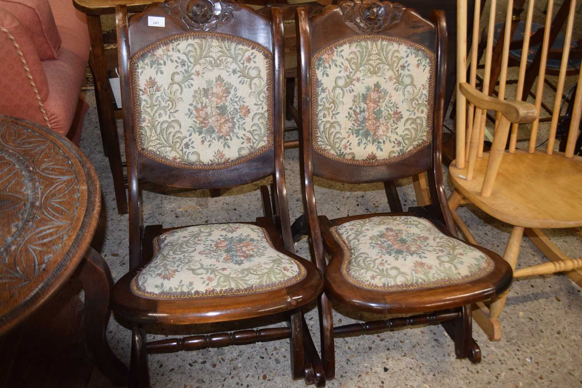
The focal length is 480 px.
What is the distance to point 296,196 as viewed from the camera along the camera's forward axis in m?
2.33

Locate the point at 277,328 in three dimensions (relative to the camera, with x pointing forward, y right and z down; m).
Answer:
(1.47, -0.04, 0.41)

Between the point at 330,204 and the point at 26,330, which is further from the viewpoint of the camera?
the point at 330,204

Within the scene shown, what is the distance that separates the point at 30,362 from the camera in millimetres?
1295

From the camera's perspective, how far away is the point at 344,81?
1471 millimetres

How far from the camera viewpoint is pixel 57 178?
1062mm

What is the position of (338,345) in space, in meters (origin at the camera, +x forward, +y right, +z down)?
(1.68, 0.17, 0.53)

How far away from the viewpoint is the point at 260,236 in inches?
57.6

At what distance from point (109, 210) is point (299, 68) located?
1.24m

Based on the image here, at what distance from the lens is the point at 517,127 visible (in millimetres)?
1748

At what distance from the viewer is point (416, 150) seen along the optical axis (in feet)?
5.23

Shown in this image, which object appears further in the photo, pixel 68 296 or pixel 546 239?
pixel 546 239

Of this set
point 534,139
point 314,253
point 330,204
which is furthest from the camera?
point 330,204

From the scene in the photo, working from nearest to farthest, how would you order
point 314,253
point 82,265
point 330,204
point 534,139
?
point 82,265
point 314,253
point 534,139
point 330,204

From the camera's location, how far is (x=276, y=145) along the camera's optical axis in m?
1.50

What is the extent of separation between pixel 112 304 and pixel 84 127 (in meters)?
1.86

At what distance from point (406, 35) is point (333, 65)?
0.83 feet

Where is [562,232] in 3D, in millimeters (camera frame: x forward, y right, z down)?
(2238, 1272, 183)

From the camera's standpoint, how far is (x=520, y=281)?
1.97m

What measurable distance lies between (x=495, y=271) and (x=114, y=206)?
166 cm

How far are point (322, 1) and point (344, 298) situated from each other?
138 cm

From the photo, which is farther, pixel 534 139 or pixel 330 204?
pixel 330 204

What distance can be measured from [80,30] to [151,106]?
145 cm
